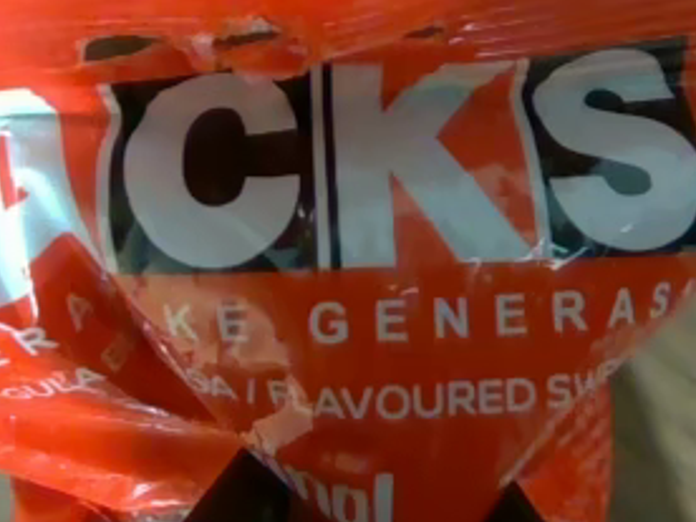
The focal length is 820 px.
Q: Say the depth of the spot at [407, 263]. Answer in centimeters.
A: About 6.7 centimetres.
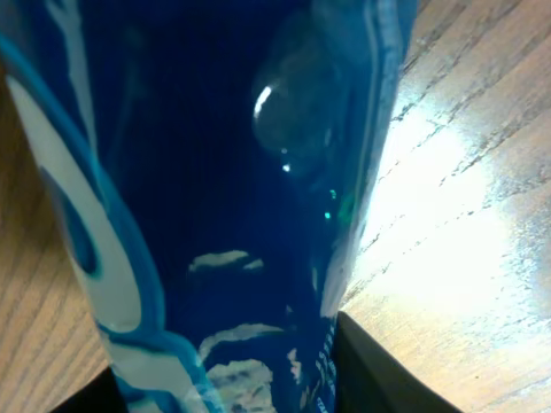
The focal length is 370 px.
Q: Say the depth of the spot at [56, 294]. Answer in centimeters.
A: About 9.5 centimetres.
